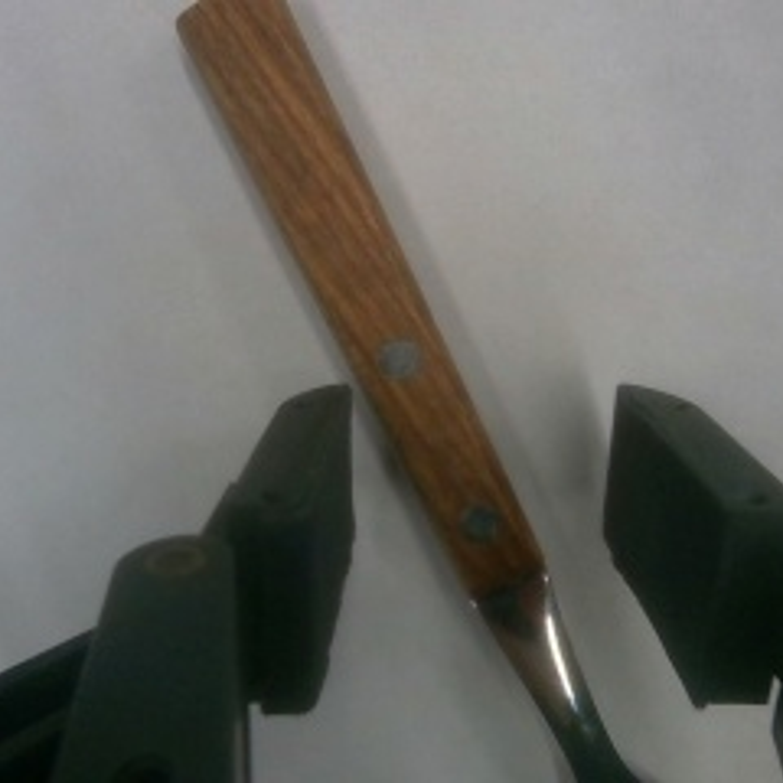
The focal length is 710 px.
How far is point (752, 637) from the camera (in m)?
0.071
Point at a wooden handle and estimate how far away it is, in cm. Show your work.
Position in the image: (243, 37)
Endpoints: (323, 311), (410, 267)
Size in the image = sqrt((410 - 323)^2 + (311 - 267)^2) = 97 px
Real size: about 1.4 cm
Depth = focal length * real size / size in the image = 710 * 1.4 / 97 = 10.2 cm
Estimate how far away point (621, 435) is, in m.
0.091
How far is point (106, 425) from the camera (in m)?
0.117
